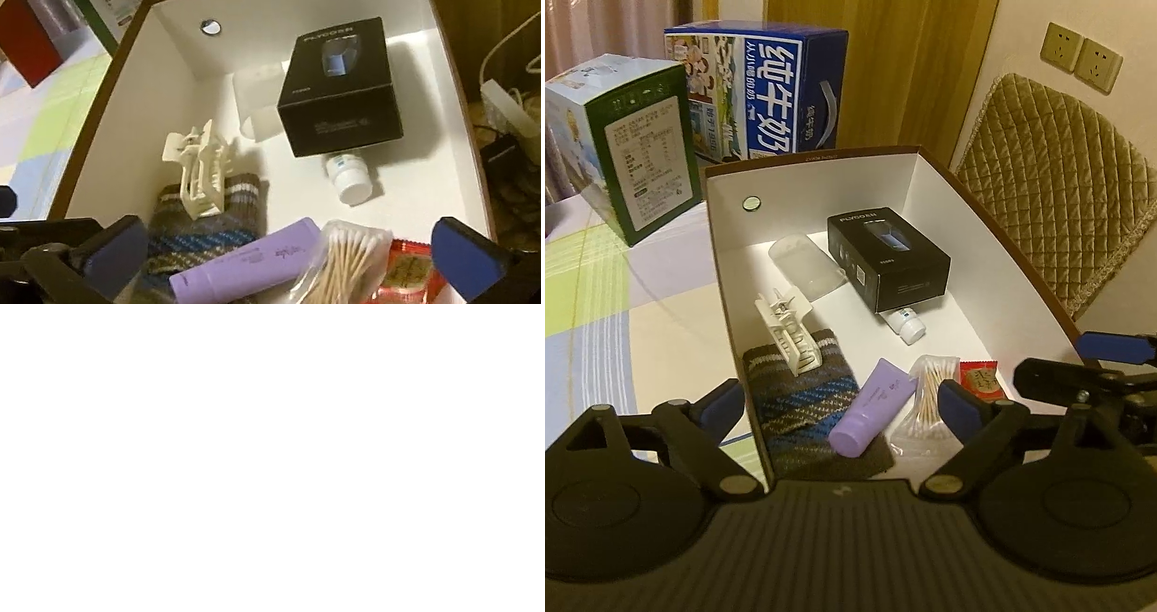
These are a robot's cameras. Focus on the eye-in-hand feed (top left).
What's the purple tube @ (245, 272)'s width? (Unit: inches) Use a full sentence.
To grasp the purple tube @ (245, 272), the gripper must open about 1.3 in.
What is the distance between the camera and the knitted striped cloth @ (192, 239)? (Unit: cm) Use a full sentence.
Seen from the camera, the knitted striped cloth @ (192, 239) lies at a depth of 32.5 cm.
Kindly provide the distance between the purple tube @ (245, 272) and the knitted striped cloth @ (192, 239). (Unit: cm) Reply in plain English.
Straight-line distance, the purple tube @ (245, 272) to the knitted striped cloth @ (192, 239): 6.3 cm.
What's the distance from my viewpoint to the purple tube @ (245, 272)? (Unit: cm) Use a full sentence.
The purple tube @ (245, 272) sits 28.1 cm from the camera.
